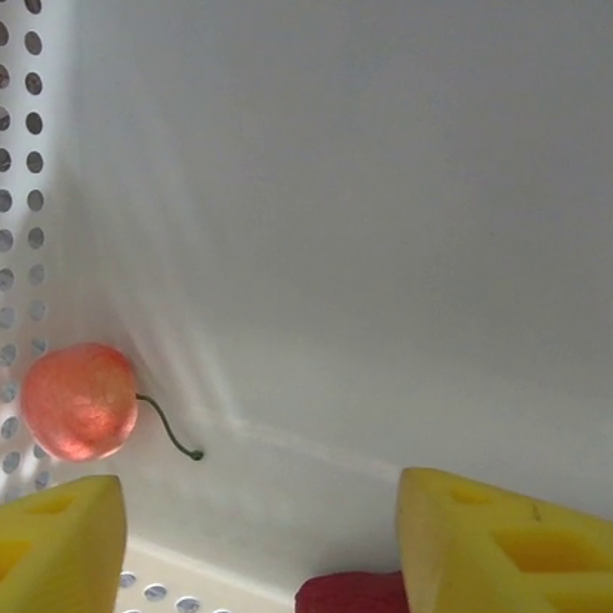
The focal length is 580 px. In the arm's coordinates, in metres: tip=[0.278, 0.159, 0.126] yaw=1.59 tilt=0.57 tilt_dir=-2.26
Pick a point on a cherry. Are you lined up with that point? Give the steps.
Cherry: at (80, 400)
Spot straight below the gripper: (404, 360)
Gap right in the image: about -0.104 m
Gap up in the image: about -0.015 m
Image right, in the arm's axes = (cos(yaw), sin(yaw)) = (cos(1.59), sin(1.59)) = (-0.019, 1.000)
Image up, in the arm's axes = (-sin(yaw), cos(yaw)) = (-1.000, -0.019)
Move = gap right * image right + gap up * image up = -0.104 * (-0.019, 1.000) + (-0.015) * (-1.000, -0.019) = (0.017, -0.104) m
New position = tip + move = (0.278, 0.159) + (0.017, -0.104) = (0.295, 0.055) m
Distance to move = sqrt(0.017^2 + (-0.104)^2) = 0.105 m
Lined up (within 0.02 m)? 0.105 >= 0.02, so no
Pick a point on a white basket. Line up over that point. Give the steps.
White basket: at (446, 147)
Spot straight below the gripper: (404, 360)
Gap right in the image: about 0.013 m
Gap up in the image: about 0.068 m
Image right, in the arm's axes = (cos(yaw), sin(yaw)) = (cos(1.59), sin(1.59)) = (-0.019, 1.000)
Image up, in the arm's axes = (-sin(yaw), cos(yaw)) = (-1.000, -0.019)
Move = gap right * image right + gap up * image up = 0.013 * (-0.019, 1.000) + 0.068 * (-1.000, -0.019) = (-0.068, 0.012) m
New position = tip + move = (0.278, 0.159) + (-0.068, 0.012) = (0.210, 0.171) m
Distance to move = sqrt((-0.068)^2 + 0.012^2) = 0.069 m
Already lined up (within 0.02 m)? 0.069 >= 0.02, so no
